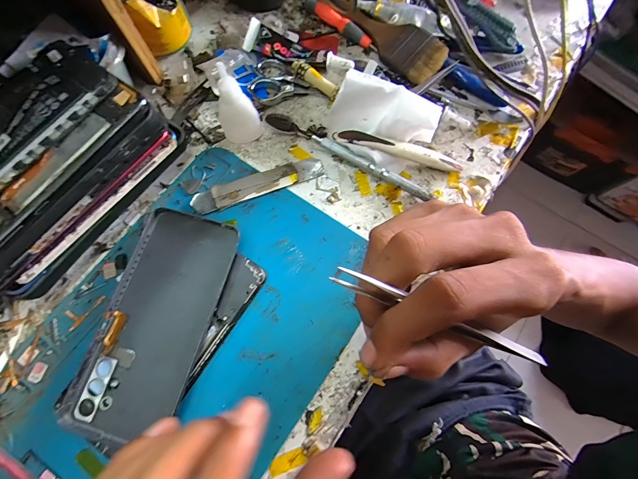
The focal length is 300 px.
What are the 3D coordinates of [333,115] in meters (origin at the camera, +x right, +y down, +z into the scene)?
(0.013, -0.108, 0.262)

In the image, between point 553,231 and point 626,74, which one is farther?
point 553,231

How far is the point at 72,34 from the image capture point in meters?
0.24

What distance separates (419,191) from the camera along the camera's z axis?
254 millimetres

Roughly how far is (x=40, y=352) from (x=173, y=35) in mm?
293

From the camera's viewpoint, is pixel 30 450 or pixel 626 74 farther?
pixel 626 74

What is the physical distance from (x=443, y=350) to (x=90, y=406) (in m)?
0.24

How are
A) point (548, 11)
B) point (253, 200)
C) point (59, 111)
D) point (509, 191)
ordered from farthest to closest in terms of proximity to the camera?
point (509, 191) > point (548, 11) > point (253, 200) > point (59, 111)

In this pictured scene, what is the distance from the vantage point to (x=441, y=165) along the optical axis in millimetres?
262

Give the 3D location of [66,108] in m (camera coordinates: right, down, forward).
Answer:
(-0.163, -0.085, 0.194)

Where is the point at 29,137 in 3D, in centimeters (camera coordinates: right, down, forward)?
(-18.3, -6.4, 18.9)

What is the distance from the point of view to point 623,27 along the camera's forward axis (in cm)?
82.4

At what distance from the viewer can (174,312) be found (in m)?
0.22

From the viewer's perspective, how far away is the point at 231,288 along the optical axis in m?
0.23

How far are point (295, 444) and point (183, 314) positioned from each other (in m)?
0.12

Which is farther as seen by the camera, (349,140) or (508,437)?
(508,437)

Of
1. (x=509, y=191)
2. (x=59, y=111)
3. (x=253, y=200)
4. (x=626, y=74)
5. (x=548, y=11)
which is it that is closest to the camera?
(x=59, y=111)

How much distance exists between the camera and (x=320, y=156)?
277 millimetres

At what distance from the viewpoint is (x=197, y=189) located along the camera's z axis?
0.26 metres

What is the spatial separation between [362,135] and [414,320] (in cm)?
19.3

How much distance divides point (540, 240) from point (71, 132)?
58.50 inches

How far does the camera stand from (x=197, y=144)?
27.8 centimetres

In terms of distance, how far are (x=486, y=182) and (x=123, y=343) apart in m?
0.32
